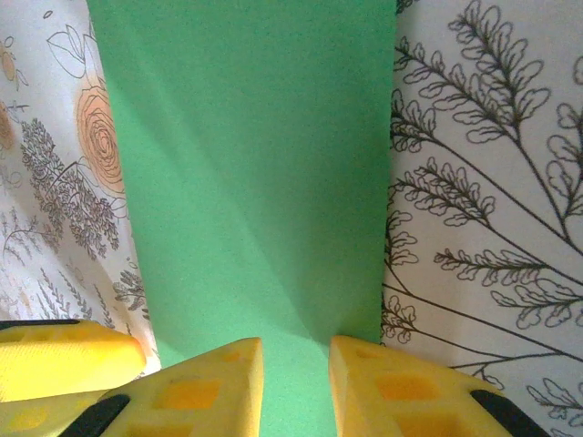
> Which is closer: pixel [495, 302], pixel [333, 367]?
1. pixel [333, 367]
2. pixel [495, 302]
2. pixel [495, 302]
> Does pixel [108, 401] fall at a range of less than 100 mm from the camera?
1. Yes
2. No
1. Yes
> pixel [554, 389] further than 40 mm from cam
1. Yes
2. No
1. Yes
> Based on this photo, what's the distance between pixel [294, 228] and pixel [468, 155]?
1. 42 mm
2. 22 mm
1. 42 mm
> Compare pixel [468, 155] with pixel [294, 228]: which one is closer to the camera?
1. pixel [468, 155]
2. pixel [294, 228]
1. pixel [468, 155]
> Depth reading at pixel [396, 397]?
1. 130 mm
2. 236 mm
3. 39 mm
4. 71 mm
4. 71 mm
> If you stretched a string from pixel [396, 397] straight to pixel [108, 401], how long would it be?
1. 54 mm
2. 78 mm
1. 54 mm
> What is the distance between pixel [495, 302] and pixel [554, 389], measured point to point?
18 mm
